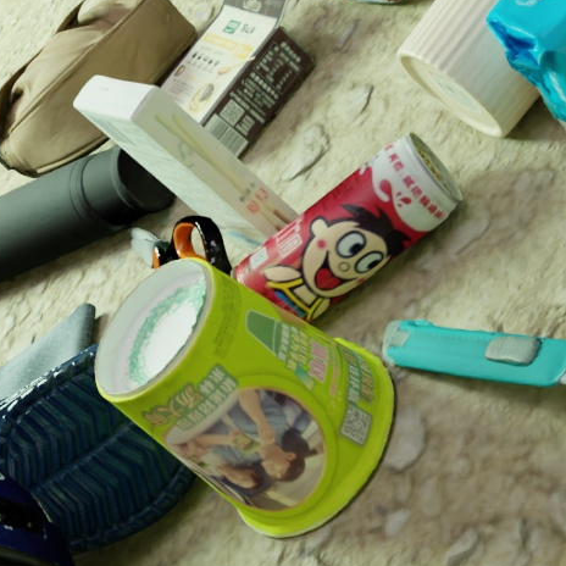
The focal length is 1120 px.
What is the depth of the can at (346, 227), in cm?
63.9
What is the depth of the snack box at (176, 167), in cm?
68.0
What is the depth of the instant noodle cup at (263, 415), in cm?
56.4
